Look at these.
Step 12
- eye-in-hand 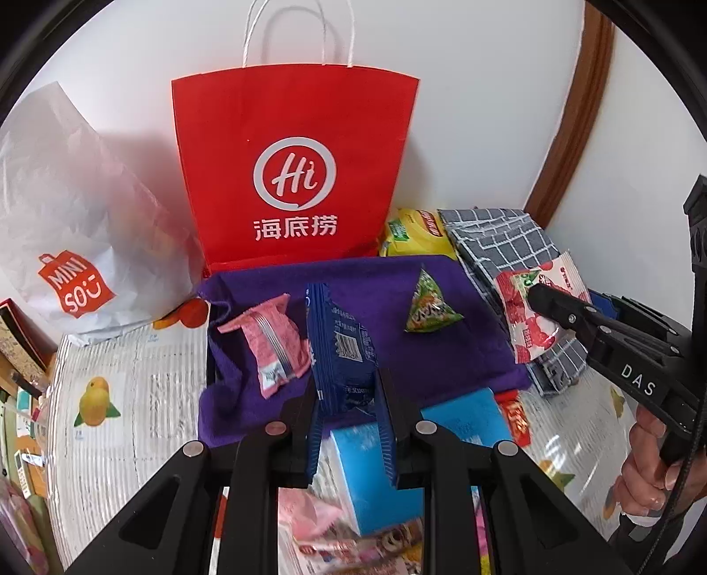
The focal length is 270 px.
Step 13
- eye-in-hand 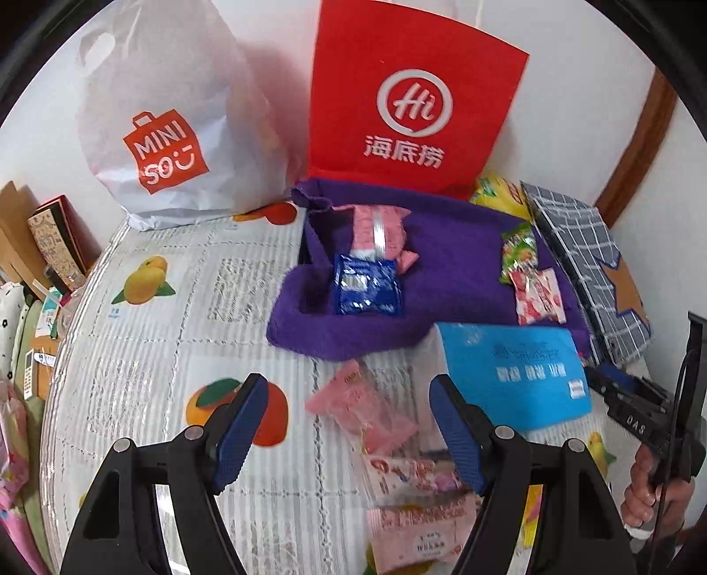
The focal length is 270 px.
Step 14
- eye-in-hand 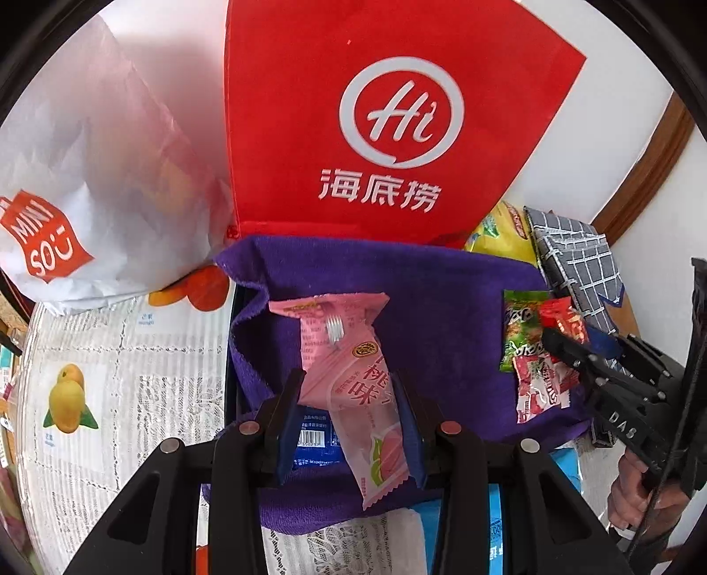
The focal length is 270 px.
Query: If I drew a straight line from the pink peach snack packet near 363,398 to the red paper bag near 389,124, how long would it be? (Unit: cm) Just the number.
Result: 16.2
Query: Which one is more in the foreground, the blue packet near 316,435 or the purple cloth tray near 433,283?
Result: blue packet
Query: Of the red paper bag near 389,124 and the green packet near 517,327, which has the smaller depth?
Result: red paper bag
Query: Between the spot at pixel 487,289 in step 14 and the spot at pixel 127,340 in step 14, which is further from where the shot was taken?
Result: spot at pixel 487,289 in step 14
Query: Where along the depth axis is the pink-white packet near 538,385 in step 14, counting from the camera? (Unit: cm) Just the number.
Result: 20.6
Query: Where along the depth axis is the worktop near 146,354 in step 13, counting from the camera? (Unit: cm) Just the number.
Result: 19.3
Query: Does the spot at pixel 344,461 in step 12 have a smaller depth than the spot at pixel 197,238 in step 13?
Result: Yes
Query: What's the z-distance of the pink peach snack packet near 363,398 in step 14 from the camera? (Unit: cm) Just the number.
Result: 10.6
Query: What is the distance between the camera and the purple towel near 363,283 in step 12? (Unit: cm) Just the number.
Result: 36.3
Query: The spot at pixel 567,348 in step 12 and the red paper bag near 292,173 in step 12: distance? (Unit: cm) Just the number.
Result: 43.7
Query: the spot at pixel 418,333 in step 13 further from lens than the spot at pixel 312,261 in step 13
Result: No
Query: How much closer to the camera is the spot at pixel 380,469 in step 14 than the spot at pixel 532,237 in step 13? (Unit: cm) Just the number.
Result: 17.3
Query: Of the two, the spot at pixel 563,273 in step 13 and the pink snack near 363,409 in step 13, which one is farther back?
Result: spot at pixel 563,273 in step 13
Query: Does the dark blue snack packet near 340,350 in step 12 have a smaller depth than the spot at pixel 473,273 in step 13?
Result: Yes
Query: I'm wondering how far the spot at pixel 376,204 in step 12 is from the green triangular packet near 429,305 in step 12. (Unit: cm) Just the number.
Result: 13.3
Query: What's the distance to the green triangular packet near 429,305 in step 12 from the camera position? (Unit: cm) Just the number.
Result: 30.6
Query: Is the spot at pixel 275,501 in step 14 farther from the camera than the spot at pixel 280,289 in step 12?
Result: No
